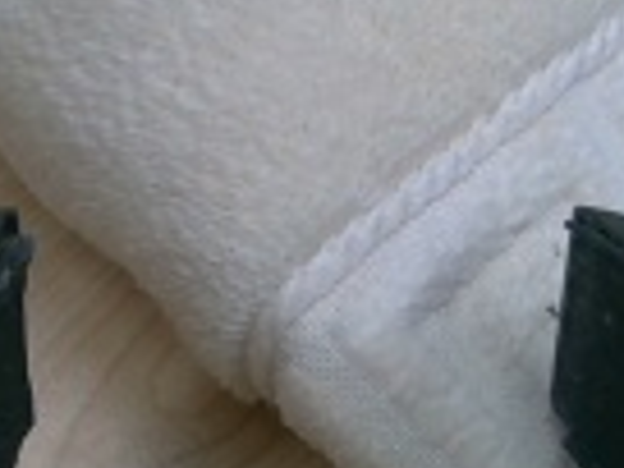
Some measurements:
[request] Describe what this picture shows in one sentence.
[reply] A close-up of soft, fluffy white fabric with a stitched edge lies on a pale wood-look surface, with dark gripper fingers at the left and right edges.
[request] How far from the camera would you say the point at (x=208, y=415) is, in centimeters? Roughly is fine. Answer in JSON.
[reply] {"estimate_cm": 15}
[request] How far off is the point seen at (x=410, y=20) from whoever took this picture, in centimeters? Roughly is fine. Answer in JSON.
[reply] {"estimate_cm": 14}
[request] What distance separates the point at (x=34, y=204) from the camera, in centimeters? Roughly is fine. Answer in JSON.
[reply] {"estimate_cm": 17}
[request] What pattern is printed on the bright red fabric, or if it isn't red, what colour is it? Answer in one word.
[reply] White
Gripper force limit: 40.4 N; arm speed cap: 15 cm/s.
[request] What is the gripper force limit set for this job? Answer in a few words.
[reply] 40.4 N
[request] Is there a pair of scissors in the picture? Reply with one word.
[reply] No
